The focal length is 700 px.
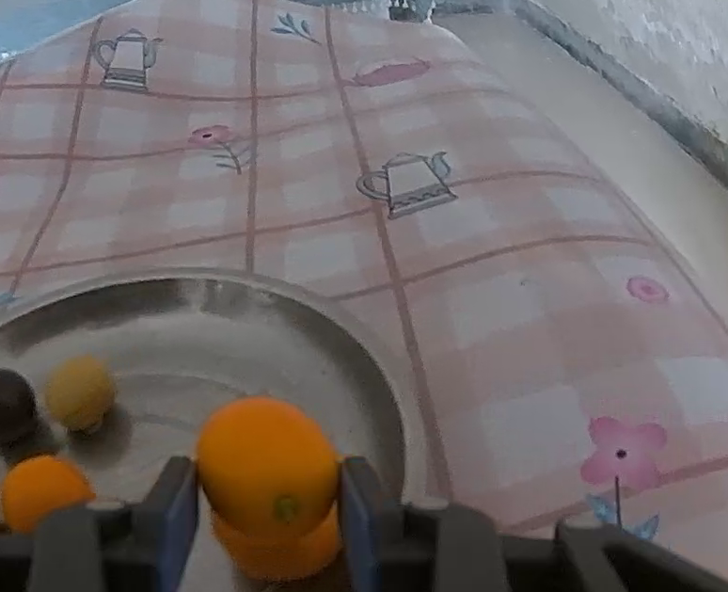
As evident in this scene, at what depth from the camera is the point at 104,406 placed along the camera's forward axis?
24.7 centimetres

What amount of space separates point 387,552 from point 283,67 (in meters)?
0.49

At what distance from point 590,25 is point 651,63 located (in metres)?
0.36

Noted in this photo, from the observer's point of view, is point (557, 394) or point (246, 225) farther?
point (246, 225)

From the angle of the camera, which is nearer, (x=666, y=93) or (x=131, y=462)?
(x=131, y=462)

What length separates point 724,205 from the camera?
1282 millimetres

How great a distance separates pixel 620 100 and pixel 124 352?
1.71 metres

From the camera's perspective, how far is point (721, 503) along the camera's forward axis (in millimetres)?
183

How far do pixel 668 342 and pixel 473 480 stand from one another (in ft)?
0.30

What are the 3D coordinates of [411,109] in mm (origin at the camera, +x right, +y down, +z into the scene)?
(32, -119, 441)

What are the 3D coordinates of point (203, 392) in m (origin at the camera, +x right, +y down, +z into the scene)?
(-0.061, 0.037, 0.263)

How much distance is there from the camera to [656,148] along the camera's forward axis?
1485 mm

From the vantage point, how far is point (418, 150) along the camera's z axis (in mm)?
393

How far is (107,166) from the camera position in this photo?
0.44 m

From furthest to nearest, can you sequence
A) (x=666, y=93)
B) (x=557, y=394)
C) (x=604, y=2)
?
(x=604, y=2)
(x=666, y=93)
(x=557, y=394)

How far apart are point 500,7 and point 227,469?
2559 millimetres

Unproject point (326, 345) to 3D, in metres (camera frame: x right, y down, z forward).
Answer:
(-0.013, 0.018, 0.254)

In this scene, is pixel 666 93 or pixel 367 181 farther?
pixel 666 93

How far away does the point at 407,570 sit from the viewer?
0.09 m

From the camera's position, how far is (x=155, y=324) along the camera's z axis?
0.915ft

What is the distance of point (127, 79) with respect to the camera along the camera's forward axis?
48.2 centimetres

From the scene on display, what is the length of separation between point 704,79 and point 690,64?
0.06 meters

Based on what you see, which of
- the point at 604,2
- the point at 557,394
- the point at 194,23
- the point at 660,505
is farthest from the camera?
the point at 604,2
